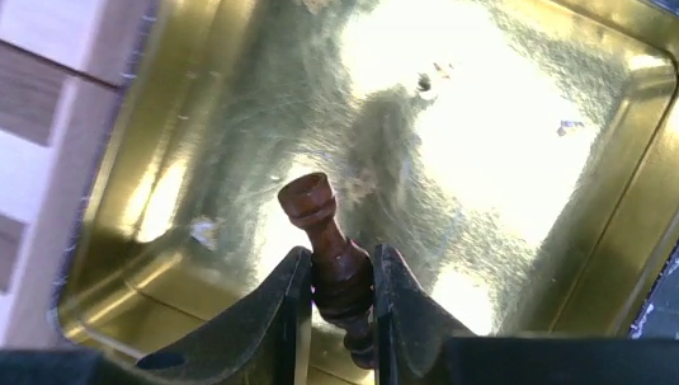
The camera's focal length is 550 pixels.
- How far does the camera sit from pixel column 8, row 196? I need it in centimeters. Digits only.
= 21
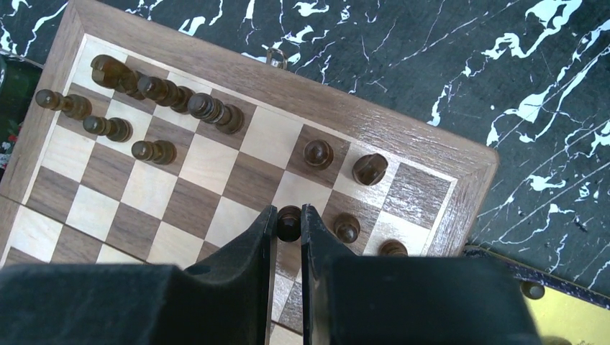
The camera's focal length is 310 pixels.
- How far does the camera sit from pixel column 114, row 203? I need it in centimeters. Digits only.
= 20
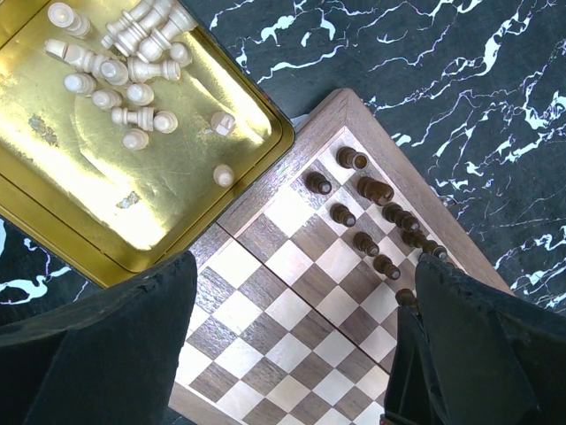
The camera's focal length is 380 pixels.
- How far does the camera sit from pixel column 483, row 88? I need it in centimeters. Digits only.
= 33
